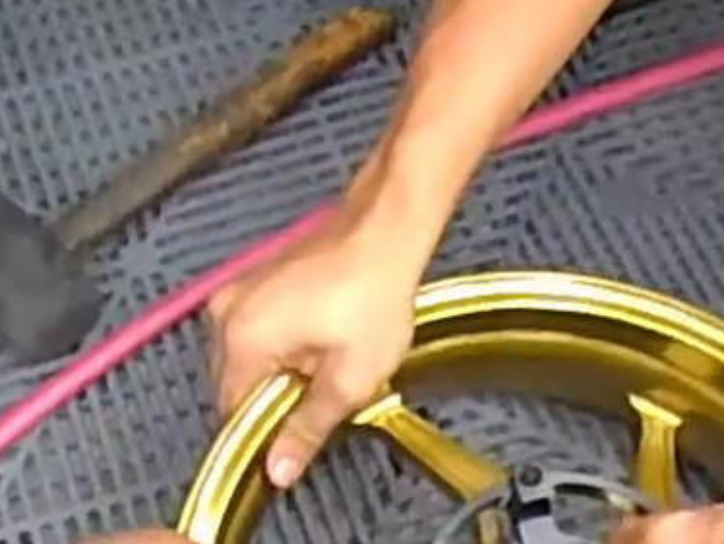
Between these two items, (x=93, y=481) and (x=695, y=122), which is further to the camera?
(x=695, y=122)

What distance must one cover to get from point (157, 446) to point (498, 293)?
211 mm

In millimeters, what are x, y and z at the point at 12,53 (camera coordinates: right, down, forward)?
(-223, -140, 840)

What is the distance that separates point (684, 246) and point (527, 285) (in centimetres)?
20.4

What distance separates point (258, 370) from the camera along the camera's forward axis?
2.038 feet

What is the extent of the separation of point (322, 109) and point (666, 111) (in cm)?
23.0

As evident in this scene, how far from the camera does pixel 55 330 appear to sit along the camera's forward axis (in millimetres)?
726

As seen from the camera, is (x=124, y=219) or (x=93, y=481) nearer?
(x=93, y=481)

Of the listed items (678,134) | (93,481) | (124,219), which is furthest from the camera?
(678,134)

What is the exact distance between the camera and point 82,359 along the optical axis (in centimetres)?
74.6

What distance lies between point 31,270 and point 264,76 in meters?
0.20

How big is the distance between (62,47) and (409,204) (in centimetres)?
32.7

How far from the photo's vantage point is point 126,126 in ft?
2.73

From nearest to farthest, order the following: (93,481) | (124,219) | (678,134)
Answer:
(93,481), (124,219), (678,134)

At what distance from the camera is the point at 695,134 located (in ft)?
2.91

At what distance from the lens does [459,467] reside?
0.70 metres

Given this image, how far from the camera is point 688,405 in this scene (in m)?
0.71

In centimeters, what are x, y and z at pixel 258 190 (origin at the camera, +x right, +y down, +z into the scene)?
(-6.4, -5.0, 82.6)

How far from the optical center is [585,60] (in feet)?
2.94

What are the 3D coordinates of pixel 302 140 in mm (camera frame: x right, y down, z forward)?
(-37, -82, 834)

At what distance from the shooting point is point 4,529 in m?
0.70

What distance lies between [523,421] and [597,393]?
0.142 feet
